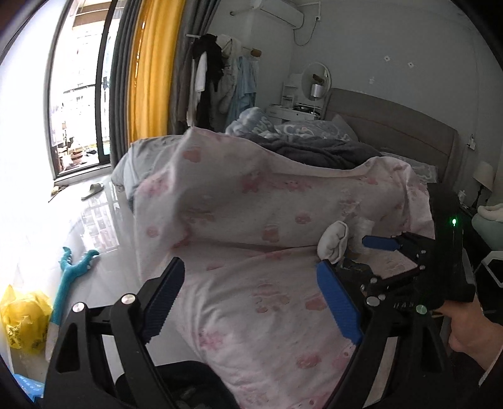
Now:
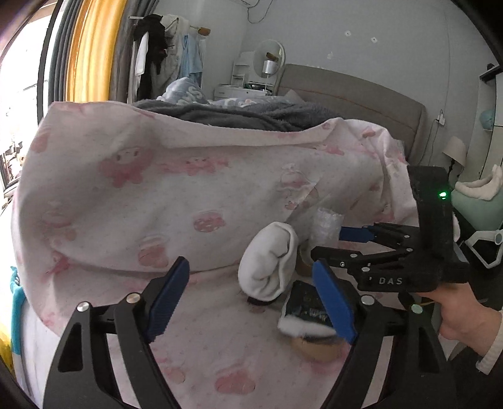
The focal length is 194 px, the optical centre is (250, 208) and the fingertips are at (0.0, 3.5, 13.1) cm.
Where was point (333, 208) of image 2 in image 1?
[369, 218]
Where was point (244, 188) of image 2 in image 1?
[320, 201]
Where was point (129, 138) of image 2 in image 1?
[257, 164]
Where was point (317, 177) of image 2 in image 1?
[360, 198]
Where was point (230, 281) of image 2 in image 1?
[311, 254]
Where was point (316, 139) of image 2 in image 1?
[361, 173]
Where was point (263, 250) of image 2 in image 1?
[332, 233]
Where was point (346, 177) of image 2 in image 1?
[378, 199]
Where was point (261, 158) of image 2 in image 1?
[329, 184]
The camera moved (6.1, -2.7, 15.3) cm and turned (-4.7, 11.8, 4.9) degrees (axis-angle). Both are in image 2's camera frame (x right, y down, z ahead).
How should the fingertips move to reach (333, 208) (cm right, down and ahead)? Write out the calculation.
In image 1: (369, 218)
Lens distortion: too large to triangulate
Depth ≈ 23.4 cm
Right of the camera ≈ 10.7 cm
Down from the camera ≈ 0.0 cm
From the fingertips = (right, down, depth) - fingertips = (10.7, 0.0, 23.4) - (0.0, 3.5, 13.1) = (10.7, -3.5, 10.3) cm
If I closed now, would that point be between the fingertips? no
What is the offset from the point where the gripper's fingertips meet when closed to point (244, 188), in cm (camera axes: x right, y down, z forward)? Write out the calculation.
In image 1: (320, 201)
Lens distortion: too large to triangulate
Depth ≈ 20.1 cm
Right of the camera = (x - centre x) * depth / focal length = (244 - 250) * 20.1 / 194 = -0.6 cm
Down from the camera = (y - centre y) * depth / focal length = (188 - 208) * 20.1 / 194 = -2.1 cm
From the fingertips = (right, down, depth) - fingertips = (-0.6, -2.1, 20.1) - (0.0, 3.5, 13.1) = (-0.6, -5.6, 7.0) cm
If I closed now, would that point be between the fingertips? no
